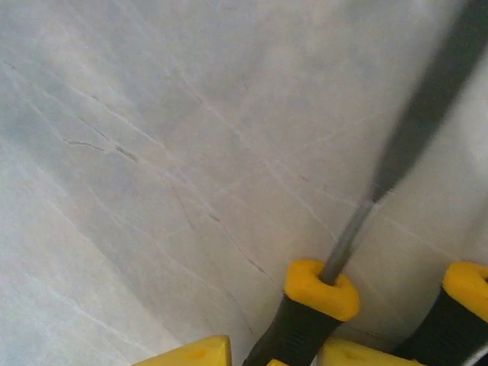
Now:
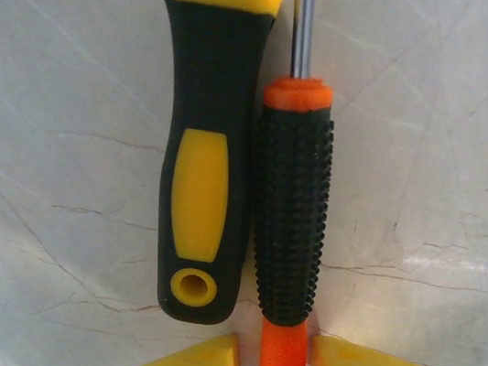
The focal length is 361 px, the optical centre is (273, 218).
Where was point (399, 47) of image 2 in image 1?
out of view
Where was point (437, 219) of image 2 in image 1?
out of view
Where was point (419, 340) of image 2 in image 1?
out of view
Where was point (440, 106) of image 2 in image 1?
out of view
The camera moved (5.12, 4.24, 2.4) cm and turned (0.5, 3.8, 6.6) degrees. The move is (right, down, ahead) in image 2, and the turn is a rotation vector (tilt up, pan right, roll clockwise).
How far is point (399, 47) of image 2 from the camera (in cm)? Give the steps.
Match in image 1: out of view, so can't triangulate
Depth ≈ 5.8 cm
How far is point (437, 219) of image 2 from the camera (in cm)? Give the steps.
Match in image 1: out of view, so can't triangulate
Depth ≈ 7.2 cm
